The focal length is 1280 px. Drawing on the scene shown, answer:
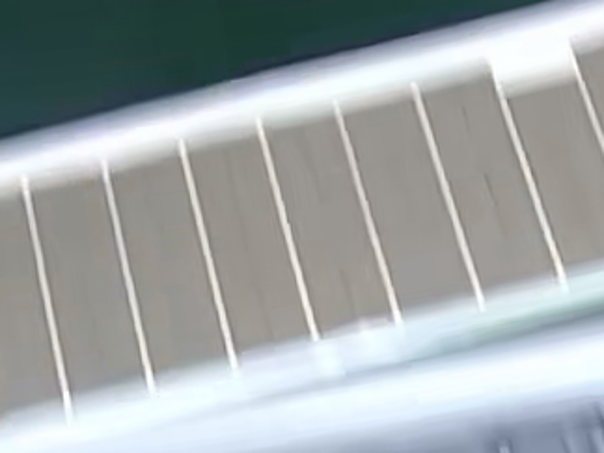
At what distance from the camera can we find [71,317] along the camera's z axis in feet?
1.104

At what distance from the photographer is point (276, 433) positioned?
27.3cm

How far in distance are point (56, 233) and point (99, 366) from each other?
1.52 inches

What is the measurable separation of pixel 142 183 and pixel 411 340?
3.31 inches

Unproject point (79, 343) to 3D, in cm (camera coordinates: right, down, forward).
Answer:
(-5.8, 3.1, 33.4)

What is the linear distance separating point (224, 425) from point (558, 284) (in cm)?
10.2

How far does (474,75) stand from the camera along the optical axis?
35.0 cm

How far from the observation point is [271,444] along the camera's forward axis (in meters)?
0.272

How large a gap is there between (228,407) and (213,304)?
0.058 m

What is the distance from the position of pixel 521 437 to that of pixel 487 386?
13mm

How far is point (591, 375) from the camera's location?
270 millimetres

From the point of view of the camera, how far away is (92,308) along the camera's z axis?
337mm

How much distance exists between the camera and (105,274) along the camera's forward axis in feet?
1.114

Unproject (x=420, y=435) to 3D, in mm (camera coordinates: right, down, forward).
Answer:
(25, 44, 269)

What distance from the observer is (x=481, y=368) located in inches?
10.79

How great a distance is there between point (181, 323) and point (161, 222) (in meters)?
0.029

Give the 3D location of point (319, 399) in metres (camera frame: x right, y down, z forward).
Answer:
(0.004, 0.037, 0.276)

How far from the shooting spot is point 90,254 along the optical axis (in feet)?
1.122
